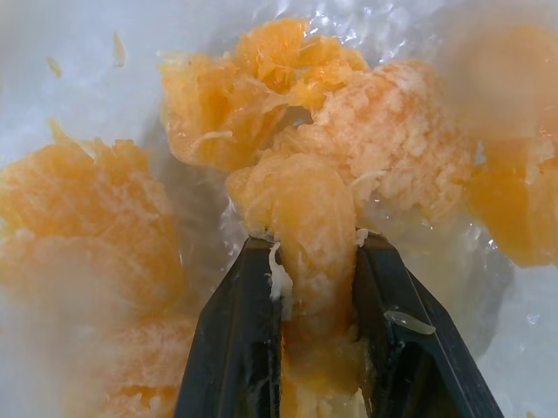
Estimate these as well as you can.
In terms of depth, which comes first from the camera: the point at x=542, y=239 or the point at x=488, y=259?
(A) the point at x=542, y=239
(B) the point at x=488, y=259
A

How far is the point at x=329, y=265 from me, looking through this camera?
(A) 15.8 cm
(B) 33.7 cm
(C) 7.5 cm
C

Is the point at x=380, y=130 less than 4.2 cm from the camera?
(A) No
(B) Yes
A

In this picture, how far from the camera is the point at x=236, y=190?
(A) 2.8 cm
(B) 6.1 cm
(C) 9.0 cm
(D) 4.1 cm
C

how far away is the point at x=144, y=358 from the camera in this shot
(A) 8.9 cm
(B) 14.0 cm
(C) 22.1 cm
A

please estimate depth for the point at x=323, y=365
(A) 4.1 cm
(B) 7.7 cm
B

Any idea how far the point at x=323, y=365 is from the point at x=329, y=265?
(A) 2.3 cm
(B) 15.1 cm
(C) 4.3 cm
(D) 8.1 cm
A

